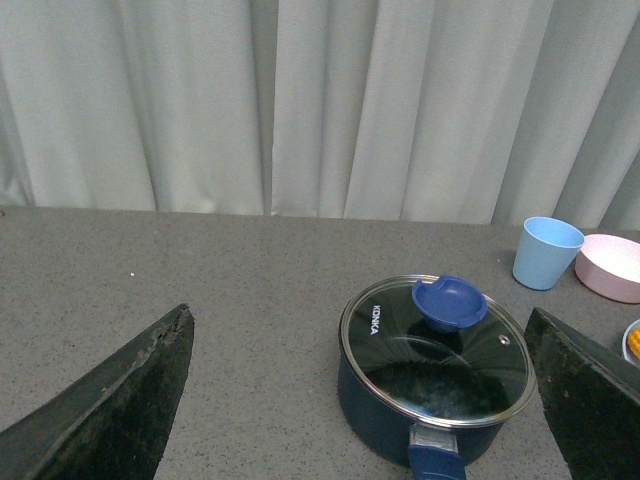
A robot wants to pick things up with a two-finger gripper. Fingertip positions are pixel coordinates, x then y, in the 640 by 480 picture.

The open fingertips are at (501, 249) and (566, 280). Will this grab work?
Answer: No

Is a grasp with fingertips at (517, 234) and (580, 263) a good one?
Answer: Yes

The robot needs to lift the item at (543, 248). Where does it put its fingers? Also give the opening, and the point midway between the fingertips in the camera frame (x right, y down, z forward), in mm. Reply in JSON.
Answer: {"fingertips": [[514, 236], [581, 261]], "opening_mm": 90, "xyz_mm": [320, 3, 558]}

